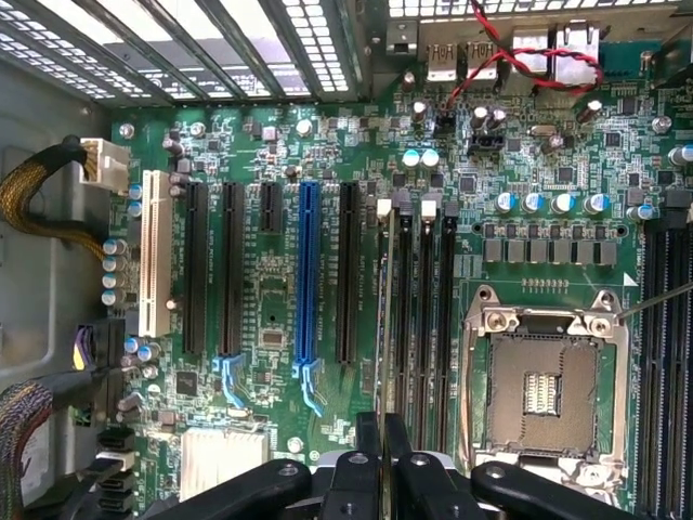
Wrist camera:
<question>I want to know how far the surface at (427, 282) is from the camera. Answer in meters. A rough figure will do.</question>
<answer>0.21</answer>
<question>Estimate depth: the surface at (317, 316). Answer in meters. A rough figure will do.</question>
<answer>0.22</answer>
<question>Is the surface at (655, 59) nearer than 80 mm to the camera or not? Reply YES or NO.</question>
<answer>NO</answer>
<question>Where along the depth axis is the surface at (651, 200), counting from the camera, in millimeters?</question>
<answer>199</answer>
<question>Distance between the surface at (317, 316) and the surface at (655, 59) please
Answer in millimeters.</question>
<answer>202</answer>
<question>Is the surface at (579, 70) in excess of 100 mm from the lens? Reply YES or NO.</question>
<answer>YES</answer>
